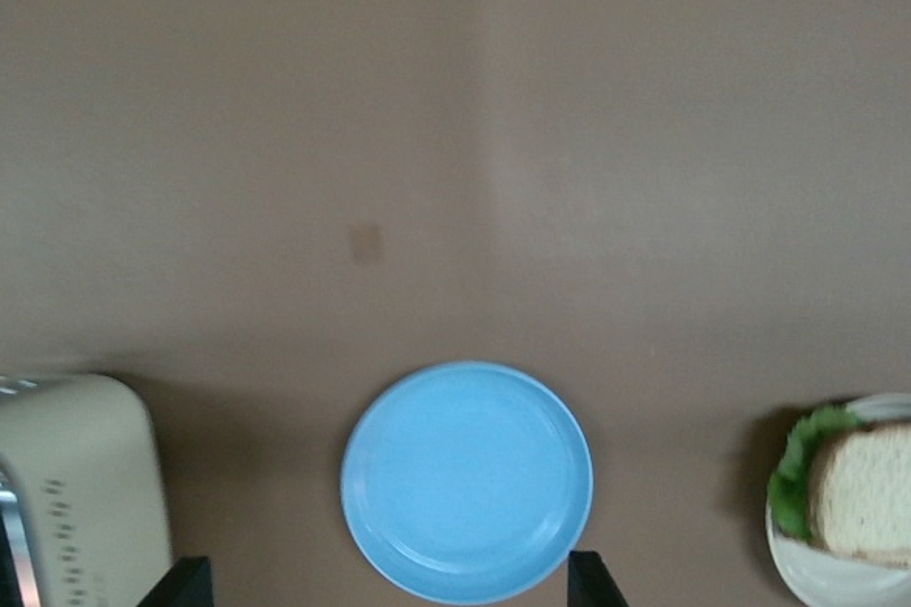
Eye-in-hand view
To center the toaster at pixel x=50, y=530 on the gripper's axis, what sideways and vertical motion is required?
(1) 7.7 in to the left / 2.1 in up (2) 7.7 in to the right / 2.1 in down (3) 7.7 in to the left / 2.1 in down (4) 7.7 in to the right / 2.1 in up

3

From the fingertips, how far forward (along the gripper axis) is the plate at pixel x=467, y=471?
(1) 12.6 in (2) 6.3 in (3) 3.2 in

1

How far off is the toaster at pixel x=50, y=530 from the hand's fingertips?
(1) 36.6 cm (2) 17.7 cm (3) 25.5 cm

3

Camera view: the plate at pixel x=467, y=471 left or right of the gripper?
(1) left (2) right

2

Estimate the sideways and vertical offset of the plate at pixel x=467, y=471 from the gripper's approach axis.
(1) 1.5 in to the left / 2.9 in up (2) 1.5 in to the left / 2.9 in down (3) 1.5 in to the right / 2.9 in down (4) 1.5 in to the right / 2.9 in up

3

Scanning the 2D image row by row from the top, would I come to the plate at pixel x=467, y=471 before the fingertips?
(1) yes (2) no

1

